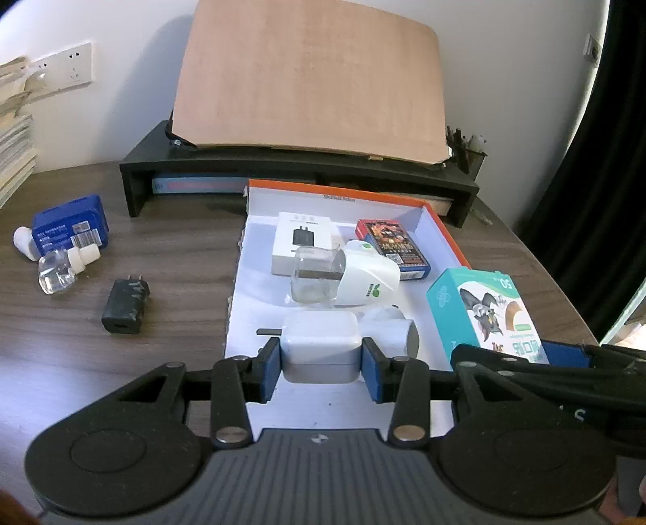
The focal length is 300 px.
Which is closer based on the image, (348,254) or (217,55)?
(348,254)

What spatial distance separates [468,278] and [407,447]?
0.15 metres

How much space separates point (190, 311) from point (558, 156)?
96.4 cm

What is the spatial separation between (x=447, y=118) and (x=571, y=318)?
0.46 meters

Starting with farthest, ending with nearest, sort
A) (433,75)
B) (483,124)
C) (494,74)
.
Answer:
(483,124), (494,74), (433,75)

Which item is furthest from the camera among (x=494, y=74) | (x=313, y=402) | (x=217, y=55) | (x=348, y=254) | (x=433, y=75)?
(x=494, y=74)

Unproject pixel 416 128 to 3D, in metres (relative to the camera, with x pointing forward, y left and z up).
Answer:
(0.385, -0.136, 0.213)

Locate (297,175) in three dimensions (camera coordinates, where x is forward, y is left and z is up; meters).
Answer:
(0.361, 0.031, 0.126)

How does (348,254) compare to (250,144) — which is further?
(250,144)

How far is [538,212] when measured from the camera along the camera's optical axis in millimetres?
680

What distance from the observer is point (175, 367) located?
0.295 ft

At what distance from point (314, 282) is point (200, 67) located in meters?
0.32

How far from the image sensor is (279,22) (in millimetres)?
310

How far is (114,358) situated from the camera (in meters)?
0.19

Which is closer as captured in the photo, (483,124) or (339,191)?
(339,191)

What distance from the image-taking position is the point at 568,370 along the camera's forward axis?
89 millimetres

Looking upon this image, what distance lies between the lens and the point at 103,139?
1.362 feet

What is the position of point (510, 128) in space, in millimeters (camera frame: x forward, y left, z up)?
(559, -452, 354)

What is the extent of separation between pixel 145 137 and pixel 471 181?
0.48m

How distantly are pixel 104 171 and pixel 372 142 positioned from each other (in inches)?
18.11

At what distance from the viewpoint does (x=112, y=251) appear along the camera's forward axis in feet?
0.91

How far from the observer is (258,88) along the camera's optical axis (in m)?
0.32

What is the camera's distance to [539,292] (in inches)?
14.11
